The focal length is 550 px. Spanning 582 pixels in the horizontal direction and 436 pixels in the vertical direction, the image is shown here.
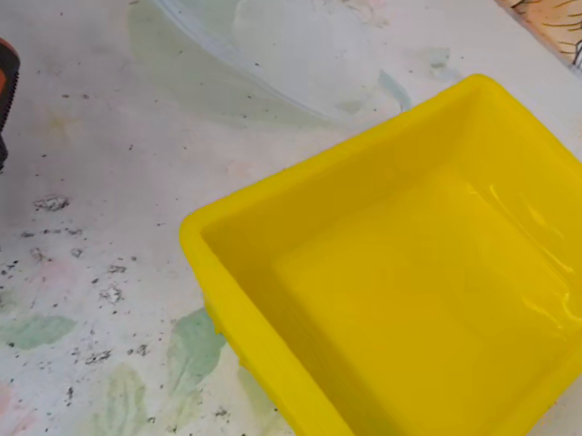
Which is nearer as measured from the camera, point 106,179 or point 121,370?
point 121,370

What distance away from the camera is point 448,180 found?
41.0 cm

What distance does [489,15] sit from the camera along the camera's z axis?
1.807 ft

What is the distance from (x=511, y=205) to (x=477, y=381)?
0.440ft

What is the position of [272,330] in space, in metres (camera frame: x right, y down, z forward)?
(-0.007, 0.049, 0.249)

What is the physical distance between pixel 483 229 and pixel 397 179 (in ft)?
0.245

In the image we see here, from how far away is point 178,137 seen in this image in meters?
0.408

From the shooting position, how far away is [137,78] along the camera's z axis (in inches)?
17.11

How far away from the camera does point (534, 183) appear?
36.2 centimetres

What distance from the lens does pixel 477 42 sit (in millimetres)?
522

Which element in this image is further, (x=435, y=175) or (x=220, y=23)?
(x=220, y=23)

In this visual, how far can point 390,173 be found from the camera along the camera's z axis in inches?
14.45

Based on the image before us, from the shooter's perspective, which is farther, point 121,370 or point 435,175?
point 435,175

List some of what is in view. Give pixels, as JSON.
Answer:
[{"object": "shallow yellow plastic bin", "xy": [299, 354]}]

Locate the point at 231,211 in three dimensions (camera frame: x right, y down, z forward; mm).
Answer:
(-27, -1, 282)

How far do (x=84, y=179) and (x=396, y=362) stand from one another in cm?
22.4

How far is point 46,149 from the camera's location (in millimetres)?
388

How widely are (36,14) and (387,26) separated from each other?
0.277 metres
